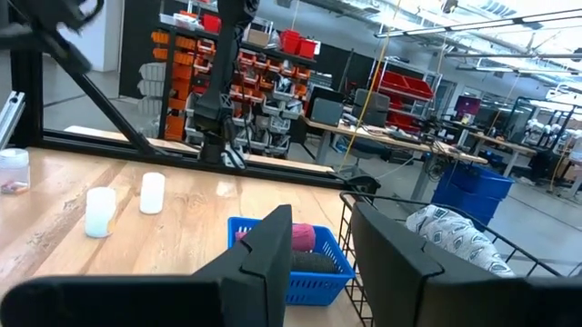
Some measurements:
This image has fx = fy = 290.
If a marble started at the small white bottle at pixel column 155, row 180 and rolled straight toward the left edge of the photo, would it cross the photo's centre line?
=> no
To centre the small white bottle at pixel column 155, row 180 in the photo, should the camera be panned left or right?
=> left
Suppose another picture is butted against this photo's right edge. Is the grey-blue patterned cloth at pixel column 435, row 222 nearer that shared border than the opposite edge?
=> yes
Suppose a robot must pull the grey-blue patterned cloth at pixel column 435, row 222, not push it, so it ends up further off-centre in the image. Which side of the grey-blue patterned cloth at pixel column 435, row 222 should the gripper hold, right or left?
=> right
